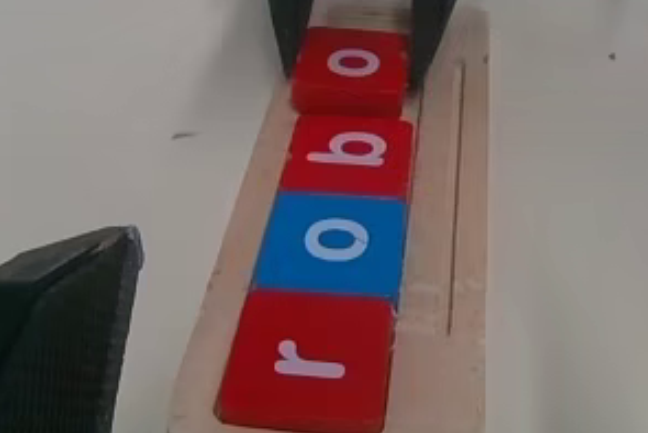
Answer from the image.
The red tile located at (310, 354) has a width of 32 millimetres.
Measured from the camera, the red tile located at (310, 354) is 172 millimetres away.
